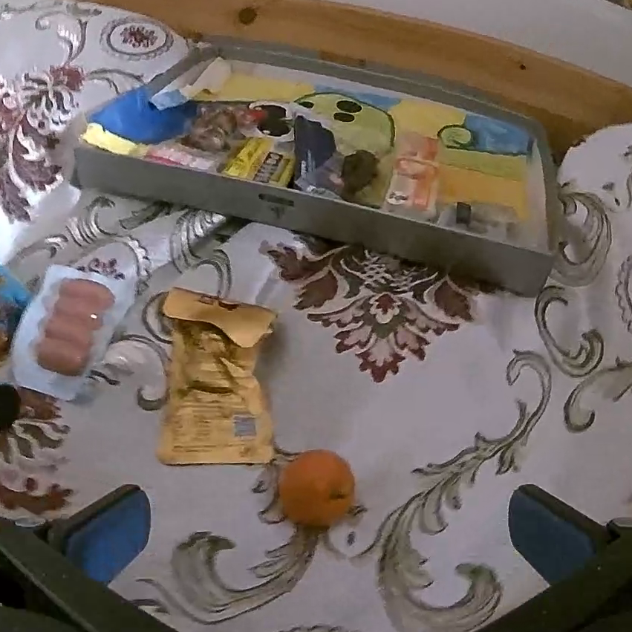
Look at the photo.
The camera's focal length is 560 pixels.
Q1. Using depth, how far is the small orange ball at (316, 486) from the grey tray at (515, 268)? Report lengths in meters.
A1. 0.191

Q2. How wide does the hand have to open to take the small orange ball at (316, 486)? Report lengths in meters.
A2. 0.036

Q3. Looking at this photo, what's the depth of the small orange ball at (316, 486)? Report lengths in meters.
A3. 0.251

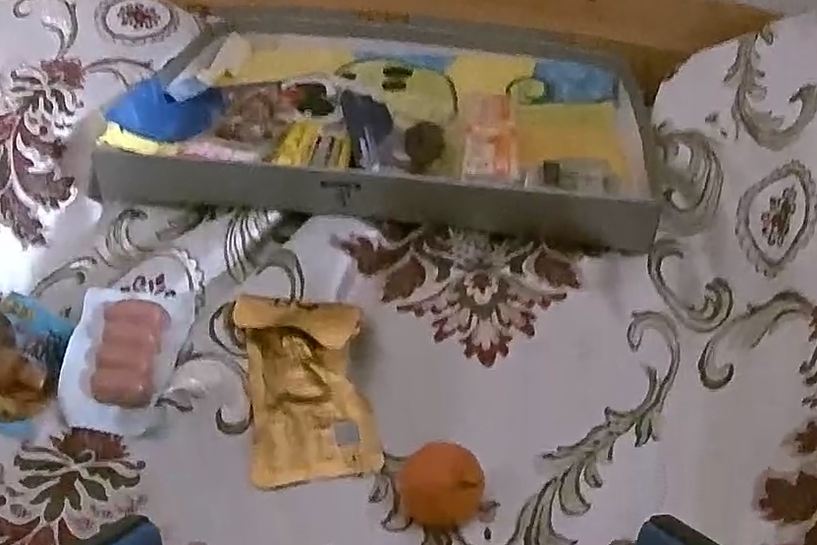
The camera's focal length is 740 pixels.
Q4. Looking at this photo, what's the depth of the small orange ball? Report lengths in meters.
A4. 0.302

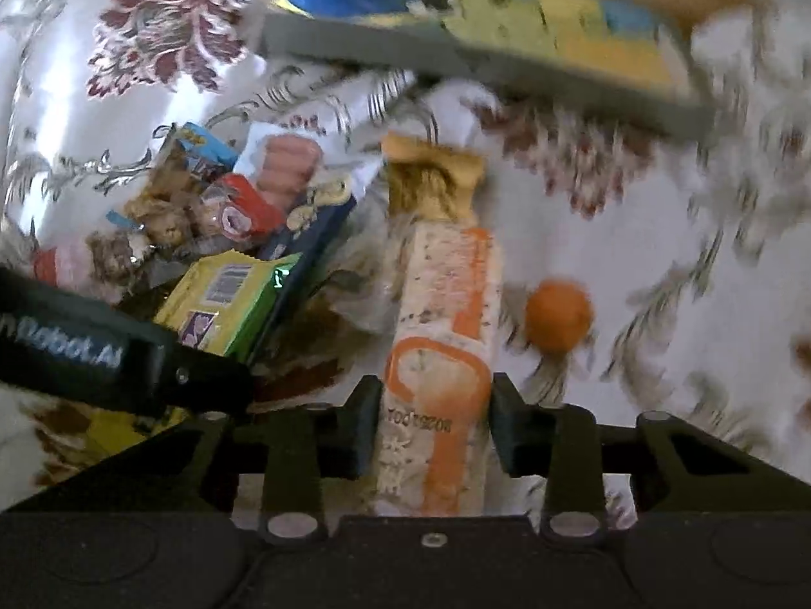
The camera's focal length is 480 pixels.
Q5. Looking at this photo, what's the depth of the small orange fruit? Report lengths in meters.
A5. 0.228

